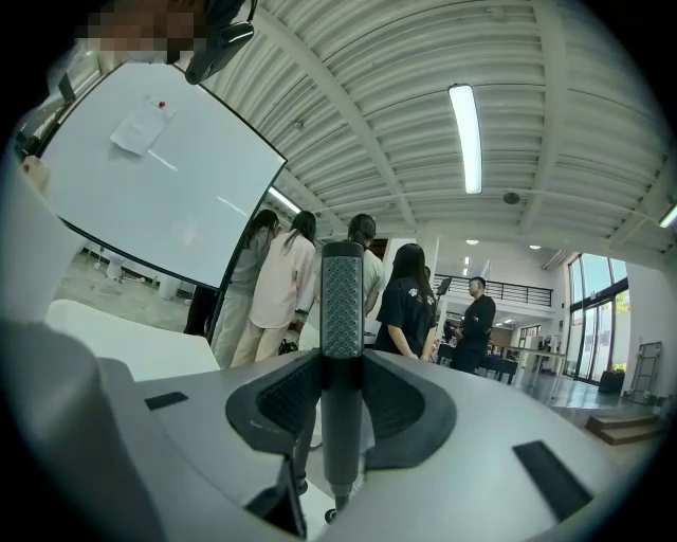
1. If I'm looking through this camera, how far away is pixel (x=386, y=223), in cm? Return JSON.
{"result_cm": 311}
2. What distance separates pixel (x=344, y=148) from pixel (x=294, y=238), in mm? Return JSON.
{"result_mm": 1647}
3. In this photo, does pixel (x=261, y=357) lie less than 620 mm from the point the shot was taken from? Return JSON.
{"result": false}
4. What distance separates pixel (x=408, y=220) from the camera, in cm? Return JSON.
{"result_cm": 261}
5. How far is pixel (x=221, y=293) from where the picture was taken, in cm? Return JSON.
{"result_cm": 71}
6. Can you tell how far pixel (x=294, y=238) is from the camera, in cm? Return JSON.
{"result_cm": 105}
